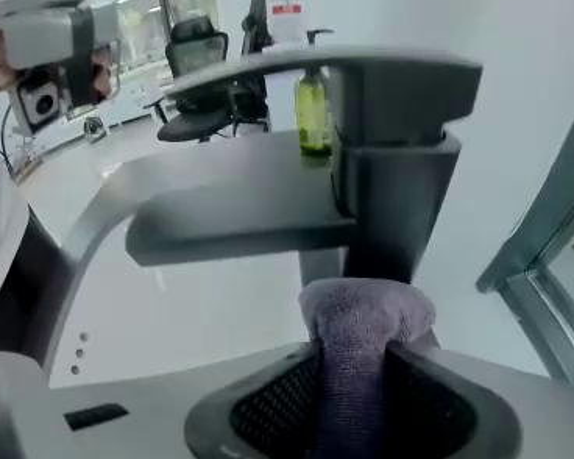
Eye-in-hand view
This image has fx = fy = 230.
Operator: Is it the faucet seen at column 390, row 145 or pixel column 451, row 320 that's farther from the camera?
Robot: Pixel column 451, row 320, by depth.
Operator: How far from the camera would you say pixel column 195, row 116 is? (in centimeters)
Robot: I'd estimate 174.2 centimeters.
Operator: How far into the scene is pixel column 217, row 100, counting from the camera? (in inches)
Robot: That's 69.0 inches.
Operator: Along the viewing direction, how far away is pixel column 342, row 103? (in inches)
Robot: The depth is 3.0 inches.
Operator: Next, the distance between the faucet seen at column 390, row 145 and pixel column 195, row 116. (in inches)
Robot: Roughly 79.3 inches.
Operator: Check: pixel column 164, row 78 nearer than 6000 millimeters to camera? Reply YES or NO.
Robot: YES
